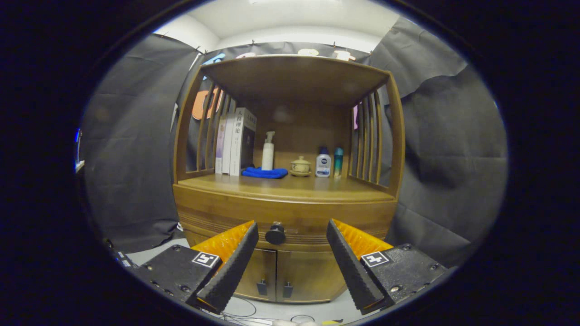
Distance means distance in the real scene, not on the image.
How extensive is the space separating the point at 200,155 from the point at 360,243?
0.457 metres

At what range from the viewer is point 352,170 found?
1.934ft

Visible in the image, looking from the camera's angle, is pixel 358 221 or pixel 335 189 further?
pixel 335 189

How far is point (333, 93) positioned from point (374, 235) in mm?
548

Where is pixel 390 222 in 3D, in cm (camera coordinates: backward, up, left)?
(-27.2, -16.2, -23.8)

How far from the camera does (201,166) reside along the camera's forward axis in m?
0.396

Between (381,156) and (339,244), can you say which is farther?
(381,156)

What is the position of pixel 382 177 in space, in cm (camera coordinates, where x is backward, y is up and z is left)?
(-92.8, -10.2, -65.0)

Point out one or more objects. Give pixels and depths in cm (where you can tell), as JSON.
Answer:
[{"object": "white pump bottle", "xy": [268, 154], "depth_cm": 57.8}, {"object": "slim teal bottle", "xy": [338, 161], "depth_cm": 60.8}, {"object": "wooden canopy", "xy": [294, 74], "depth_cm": 36.2}, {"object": "pale floor", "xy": [154, 251]}, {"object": "folded blue cloth", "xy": [265, 172], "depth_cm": 48.7}, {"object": "wooden cabinet", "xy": [285, 213], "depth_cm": 27.1}]

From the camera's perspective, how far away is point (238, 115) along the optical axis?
457 millimetres

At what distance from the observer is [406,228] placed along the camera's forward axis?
1.968 ft

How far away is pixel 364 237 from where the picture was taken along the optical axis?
0.098m

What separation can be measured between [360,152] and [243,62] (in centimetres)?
52.1

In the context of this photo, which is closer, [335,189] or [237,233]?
[237,233]

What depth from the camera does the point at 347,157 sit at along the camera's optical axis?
0.619m

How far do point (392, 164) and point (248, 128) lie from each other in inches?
19.65

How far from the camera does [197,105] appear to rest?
0.877m

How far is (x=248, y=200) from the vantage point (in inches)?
10.67
